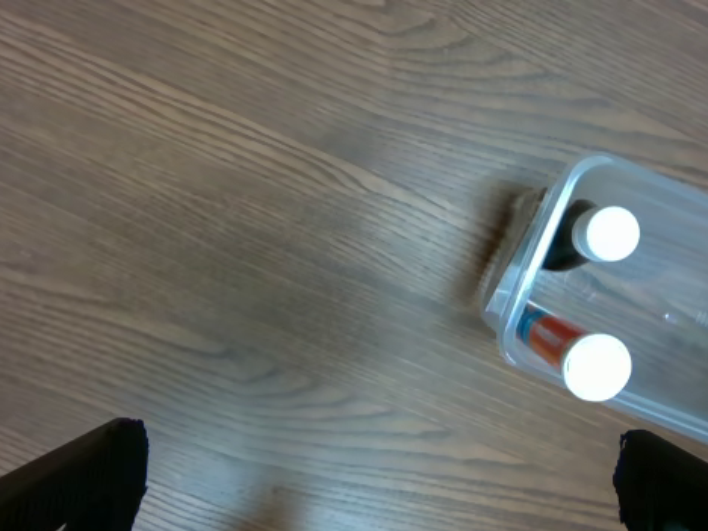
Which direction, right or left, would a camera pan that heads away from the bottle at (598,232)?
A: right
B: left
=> B
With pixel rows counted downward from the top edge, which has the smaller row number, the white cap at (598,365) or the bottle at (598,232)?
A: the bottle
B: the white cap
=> A
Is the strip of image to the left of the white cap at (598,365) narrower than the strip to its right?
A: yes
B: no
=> B
